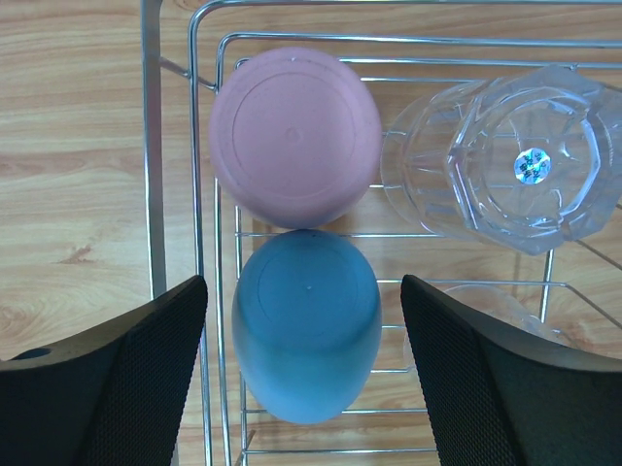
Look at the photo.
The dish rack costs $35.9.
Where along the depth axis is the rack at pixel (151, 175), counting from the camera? 13.5 cm
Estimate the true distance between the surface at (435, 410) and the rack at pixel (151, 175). 12.1 cm
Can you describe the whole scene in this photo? A metal wire rack stands on a wooden surface, seen from above. It holds a pink cup-like item, a blue cup-like item and clear see-through containers. Two dark gripper fingers reach in from the bottom of the view.
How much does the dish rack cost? $35.9
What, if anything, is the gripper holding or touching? The gripper doesn't appear to be holding anything, though its open fingers are on either side of the blue item.
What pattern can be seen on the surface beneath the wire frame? Wood grain
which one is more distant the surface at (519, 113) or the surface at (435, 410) The surface at (519, 113)
